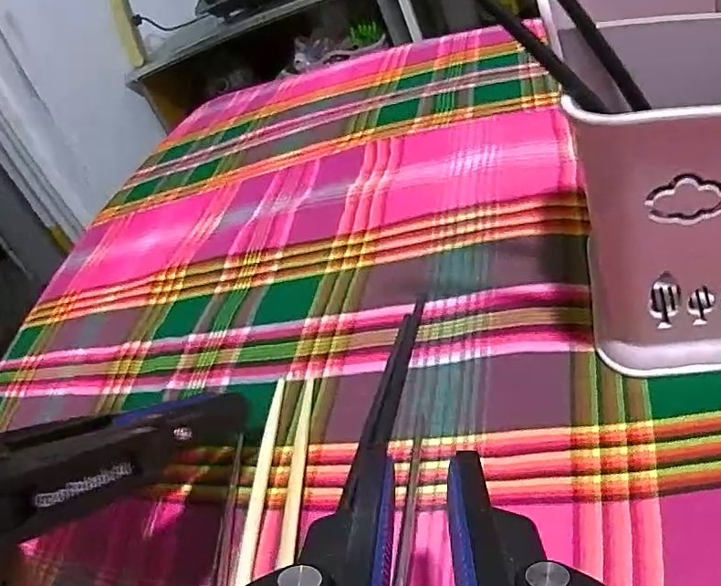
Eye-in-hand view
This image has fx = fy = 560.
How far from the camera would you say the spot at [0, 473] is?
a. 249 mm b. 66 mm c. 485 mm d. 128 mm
d
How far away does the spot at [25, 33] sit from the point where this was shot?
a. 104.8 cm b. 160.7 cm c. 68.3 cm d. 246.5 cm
a
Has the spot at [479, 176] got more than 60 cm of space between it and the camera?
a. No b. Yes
a
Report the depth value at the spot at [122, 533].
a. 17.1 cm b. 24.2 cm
b
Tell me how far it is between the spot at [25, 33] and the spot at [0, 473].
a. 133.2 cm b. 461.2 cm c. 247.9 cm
a
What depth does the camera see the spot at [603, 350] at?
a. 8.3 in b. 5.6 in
a
